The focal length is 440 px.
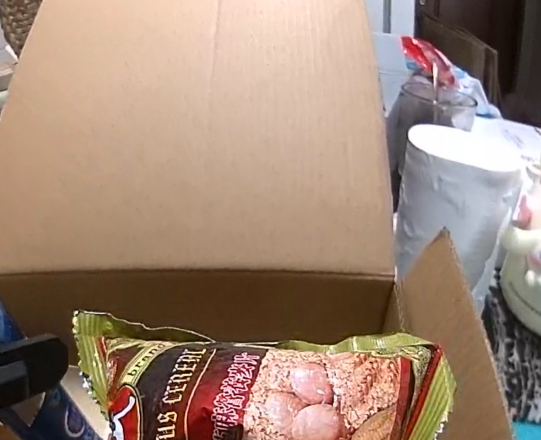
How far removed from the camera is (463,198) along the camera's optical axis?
25.5 centimetres

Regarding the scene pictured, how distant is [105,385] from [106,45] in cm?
22.5

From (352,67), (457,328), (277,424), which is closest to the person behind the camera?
(277,424)

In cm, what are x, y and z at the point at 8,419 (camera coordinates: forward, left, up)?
(12.0, 9.1, -6.4)

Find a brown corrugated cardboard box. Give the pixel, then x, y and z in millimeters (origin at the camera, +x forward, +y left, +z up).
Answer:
(194, 138), at (218, 37, 42)

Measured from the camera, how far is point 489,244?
0.857ft

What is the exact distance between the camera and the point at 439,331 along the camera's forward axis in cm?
14.2

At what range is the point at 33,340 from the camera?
118mm

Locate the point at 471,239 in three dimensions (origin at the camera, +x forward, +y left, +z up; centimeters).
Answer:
(26.3, -13.0, -0.6)

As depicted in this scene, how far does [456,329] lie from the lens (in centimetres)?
13.2

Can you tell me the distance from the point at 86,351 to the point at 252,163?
0.426 feet

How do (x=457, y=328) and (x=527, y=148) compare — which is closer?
(x=457, y=328)

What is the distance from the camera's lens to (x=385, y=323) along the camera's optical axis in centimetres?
20.1

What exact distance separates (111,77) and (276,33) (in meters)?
0.10

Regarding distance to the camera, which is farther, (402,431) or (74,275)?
(74,275)

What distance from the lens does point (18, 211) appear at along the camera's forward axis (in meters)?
0.21

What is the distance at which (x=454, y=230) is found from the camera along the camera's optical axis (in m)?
0.27

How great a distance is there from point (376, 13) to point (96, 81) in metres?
0.65
